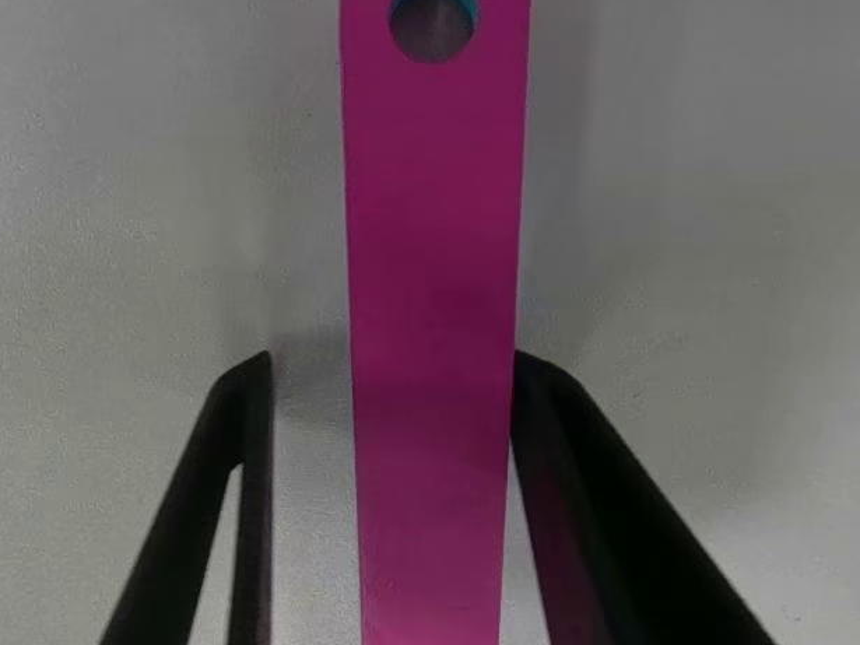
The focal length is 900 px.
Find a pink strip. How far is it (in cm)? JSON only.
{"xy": [431, 115], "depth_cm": 9.2}
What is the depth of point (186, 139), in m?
0.111
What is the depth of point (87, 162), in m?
0.113
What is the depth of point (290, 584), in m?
0.140
